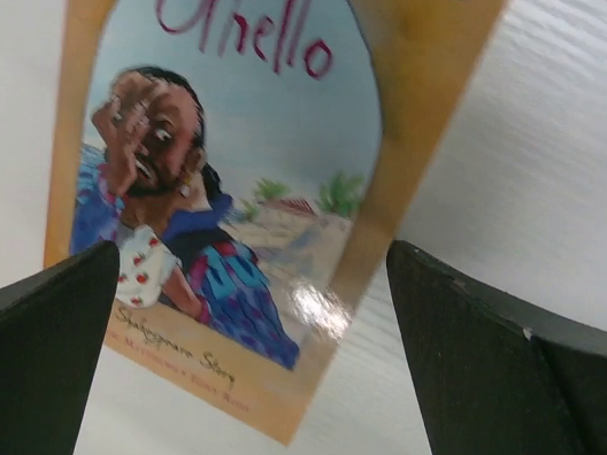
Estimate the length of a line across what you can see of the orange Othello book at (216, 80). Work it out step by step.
True size ≈ 12.9 cm
Opposite edges: (68, 7), (417, 179)
Size in the image = √((417 − 68)² + (179 − 7)²) = 389 px
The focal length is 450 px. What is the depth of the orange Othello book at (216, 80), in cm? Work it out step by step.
Distance = focal length × true size / size in the image = 450 × 12.9 / 389 = 14.9 cm
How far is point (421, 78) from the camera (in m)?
0.126
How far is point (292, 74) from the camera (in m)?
0.137
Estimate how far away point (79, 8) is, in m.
0.152
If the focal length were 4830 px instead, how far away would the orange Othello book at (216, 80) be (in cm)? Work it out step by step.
Distance = focal length × true size / size in the image = 4830 × 12.9 / 389 = 160.2 cm
